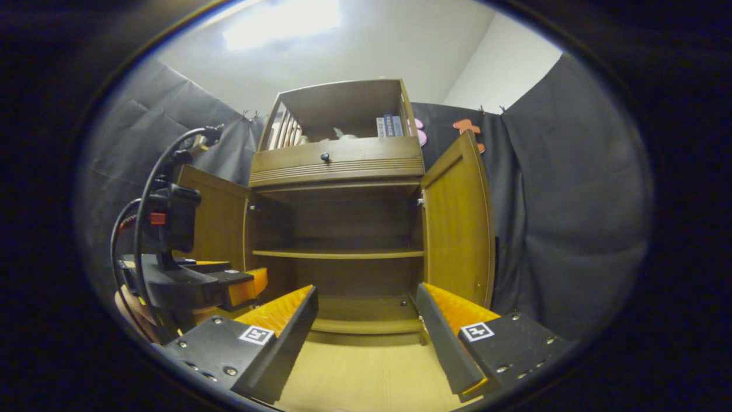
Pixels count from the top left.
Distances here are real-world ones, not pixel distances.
Operator: How long would a straight line from pixel (x=496, y=322) to pixel (x=430, y=89) be?
Robot: 265.8 cm or so.
Operator: Nearer to camera: pixel (x=269, y=162), or pixel (x=496, y=322)?
Robot: Pixel (x=496, y=322), I think.
Operator: How far is it from pixel (x=269, y=162) over to pixel (x=432, y=82)?
Robot: I'd say 228.0 cm.
Operator: is the camera less than 300 cm away from pixel (x=430, y=89)
(Y/N)
Robot: Y
Operator: Estimate the camera's range to pixel (x=259, y=153).
Robot: 58.1 cm or so.
Operator: Estimate how far pixel (x=259, y=153) lies from pixel (x=253, y=186) in the physical scene.
Robot: They're about 14.1 cm apart.
